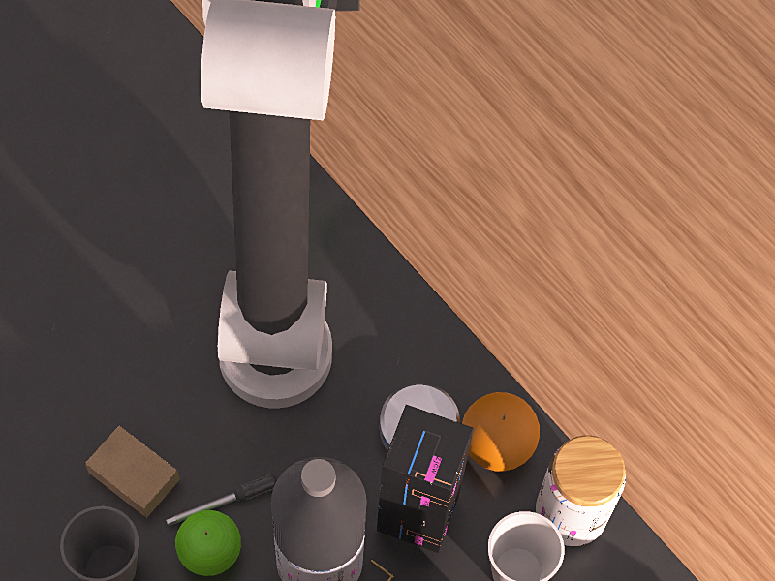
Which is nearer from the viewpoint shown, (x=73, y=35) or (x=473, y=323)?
(x=73, y=35)

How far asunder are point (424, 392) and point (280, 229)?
32.0 cm

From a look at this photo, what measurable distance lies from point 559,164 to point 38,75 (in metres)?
0.947

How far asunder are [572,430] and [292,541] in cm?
100.7

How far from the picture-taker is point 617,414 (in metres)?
2.577

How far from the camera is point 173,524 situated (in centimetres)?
185.5

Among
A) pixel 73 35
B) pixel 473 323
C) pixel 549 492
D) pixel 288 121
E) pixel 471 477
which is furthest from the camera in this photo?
pixel 473 323

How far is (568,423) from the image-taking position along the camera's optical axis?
2569 mm

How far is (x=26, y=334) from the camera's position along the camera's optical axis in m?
1.947

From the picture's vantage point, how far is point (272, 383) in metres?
1.894

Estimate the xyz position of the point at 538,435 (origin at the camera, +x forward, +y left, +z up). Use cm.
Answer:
(186.2, -15.8, -15.2)

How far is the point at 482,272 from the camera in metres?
2.665

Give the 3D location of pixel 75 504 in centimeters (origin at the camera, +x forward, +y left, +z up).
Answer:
(186.9, 32.8, -22.5)

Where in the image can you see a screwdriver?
[237,495]

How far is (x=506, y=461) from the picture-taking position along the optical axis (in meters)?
1.846

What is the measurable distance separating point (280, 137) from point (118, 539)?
20.36 inches

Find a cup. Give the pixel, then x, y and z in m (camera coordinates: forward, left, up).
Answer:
[525,548], at (1.856, -0.144, -0.269)

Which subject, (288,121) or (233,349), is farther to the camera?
(233,349)

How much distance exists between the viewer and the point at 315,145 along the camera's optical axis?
108.08 inches
